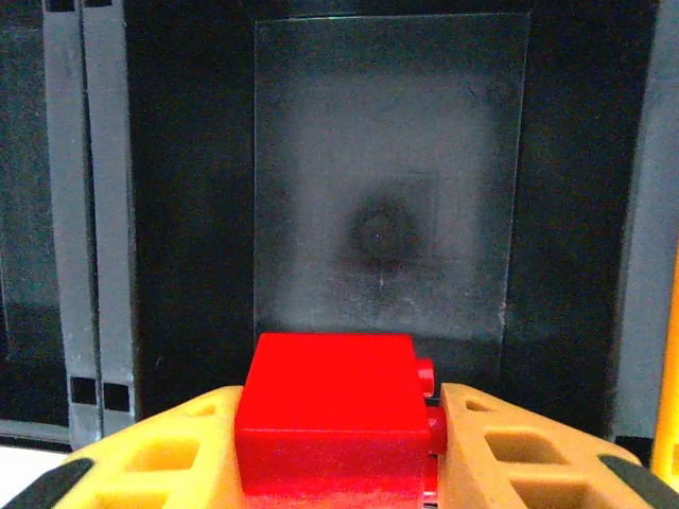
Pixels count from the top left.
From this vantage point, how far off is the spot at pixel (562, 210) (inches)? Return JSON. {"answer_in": 4.2}
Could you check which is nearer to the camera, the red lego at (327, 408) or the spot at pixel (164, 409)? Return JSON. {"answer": "red lego at (327, 408)"}
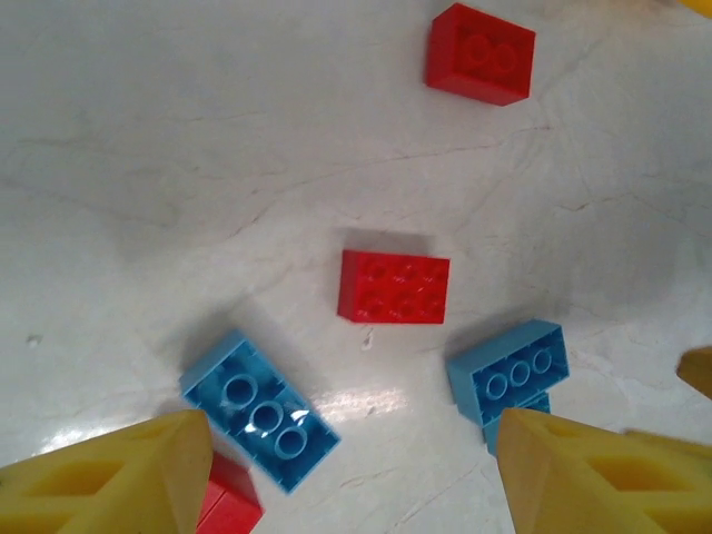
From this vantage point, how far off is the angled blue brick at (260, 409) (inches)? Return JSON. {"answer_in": 7.0}
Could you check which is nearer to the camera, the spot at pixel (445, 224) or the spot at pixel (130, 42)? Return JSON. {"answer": "spot at pixel (130, 42)"}
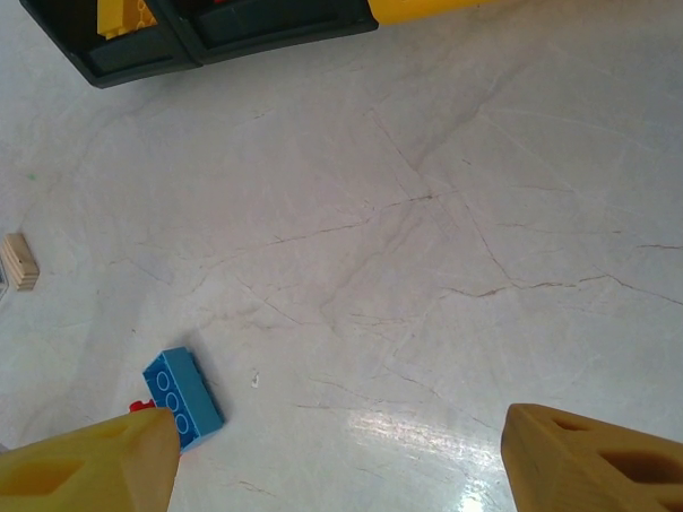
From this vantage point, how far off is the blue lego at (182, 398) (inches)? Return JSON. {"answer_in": 11.3}
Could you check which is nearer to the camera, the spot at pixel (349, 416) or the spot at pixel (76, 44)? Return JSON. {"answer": "spot at pixel (349, 416)"}
